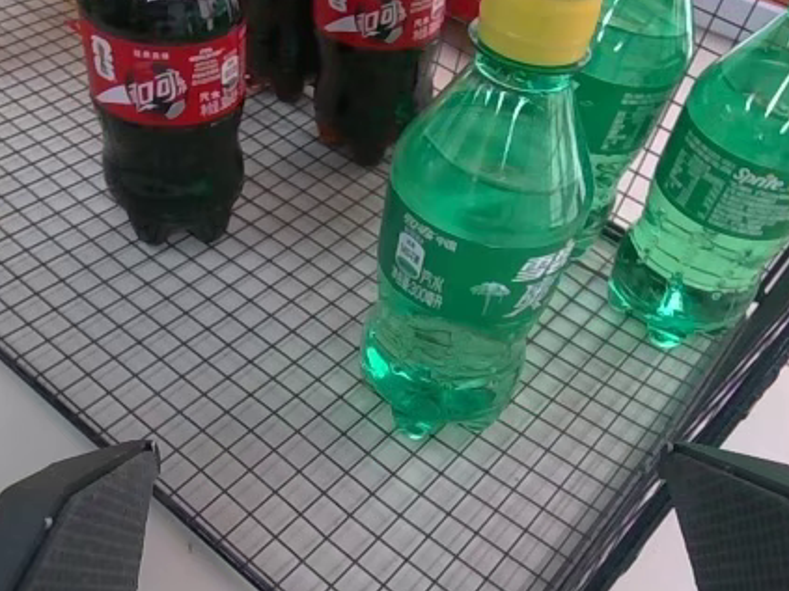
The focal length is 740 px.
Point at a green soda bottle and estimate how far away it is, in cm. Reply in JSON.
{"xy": [484, 219], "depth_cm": 21.0}
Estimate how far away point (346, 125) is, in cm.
37.1
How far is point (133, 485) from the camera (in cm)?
9.3
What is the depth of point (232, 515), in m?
0.266
